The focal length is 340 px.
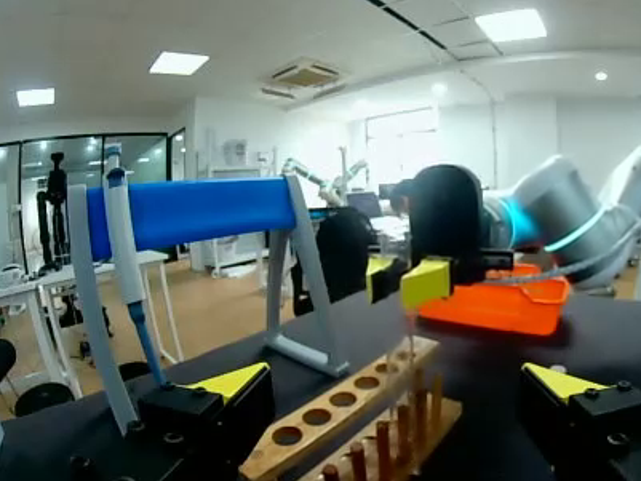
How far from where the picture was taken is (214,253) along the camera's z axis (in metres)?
4.529

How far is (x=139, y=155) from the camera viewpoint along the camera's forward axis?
518.3cm

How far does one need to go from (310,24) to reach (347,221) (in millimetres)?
2318

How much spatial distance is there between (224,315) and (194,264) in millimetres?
2351

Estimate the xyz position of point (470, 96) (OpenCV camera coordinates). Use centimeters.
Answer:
(223.5, -227.8, 456.5)

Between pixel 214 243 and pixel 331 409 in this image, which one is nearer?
pixel 331 409

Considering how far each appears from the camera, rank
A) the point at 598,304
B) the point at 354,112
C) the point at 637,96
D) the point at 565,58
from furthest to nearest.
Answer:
the point at 354,112 → the point at 637,96 → the point at 565,58 → the point at 598,304

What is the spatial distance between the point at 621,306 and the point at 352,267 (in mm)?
1112

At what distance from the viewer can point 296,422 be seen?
8.79 inches

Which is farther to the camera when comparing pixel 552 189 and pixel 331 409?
pixel 552 189

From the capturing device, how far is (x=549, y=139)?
13.292 feet

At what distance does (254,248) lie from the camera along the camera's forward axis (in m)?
5.014

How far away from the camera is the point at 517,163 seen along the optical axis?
446.5cm

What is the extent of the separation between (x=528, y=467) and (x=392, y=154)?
20.224ft

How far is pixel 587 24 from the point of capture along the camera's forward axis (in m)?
1.920

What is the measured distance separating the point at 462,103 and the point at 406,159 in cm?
143.0

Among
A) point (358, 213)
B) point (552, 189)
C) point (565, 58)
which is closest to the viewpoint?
point (552, 189)

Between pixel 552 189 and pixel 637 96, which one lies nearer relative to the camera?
pixel 552 189

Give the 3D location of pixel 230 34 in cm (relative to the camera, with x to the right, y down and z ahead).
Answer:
(-97.8, -197.5, 280.6)

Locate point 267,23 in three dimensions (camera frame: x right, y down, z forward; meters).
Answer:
(-0.588, -1.970, 2.645)

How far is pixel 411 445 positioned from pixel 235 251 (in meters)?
4.723

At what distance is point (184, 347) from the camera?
228.7 cm

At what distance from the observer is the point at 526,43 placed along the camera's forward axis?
2674 mm
